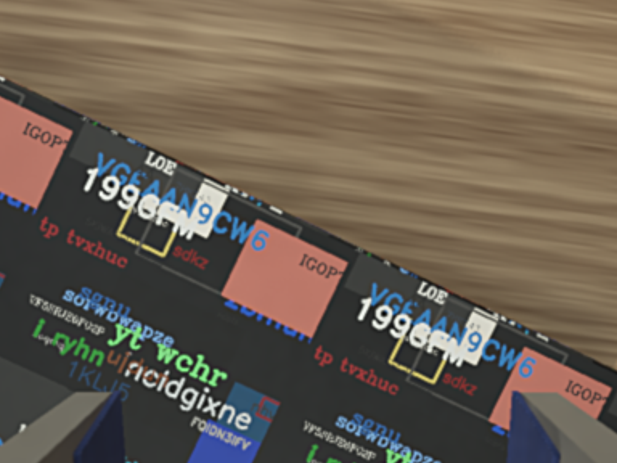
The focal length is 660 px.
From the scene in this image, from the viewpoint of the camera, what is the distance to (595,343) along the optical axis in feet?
0.745

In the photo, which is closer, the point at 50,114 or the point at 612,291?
the point at 50,114

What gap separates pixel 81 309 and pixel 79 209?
0.092 ft

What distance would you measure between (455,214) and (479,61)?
2.04 inches

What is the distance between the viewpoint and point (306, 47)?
0.722 ft

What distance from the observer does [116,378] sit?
7.36 inches

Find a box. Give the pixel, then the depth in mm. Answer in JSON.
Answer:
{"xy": [198, 340], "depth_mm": 187}

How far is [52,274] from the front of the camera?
0.608ft

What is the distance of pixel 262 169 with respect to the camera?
221 millimetres

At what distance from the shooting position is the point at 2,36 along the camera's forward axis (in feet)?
0.712

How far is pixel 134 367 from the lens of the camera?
7.36 inches

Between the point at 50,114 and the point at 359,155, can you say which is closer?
the point at 50,114

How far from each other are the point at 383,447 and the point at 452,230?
0.076 meters

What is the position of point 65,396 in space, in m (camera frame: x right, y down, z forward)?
(-0.069, 0.046, 0.187)

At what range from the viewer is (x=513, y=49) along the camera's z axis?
222mm

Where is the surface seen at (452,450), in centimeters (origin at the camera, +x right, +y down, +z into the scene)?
(4.1, 6.3, 19.1)

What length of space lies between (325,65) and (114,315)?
4.14 inches
